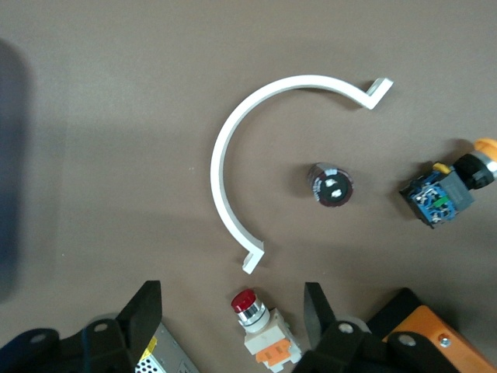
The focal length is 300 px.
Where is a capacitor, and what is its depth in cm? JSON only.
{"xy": [331, 186], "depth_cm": 22.6}
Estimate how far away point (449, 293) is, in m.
0.284
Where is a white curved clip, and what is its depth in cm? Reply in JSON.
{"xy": [368, 99], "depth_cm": 23.2}
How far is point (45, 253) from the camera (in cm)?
30.1
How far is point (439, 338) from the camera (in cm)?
23.0
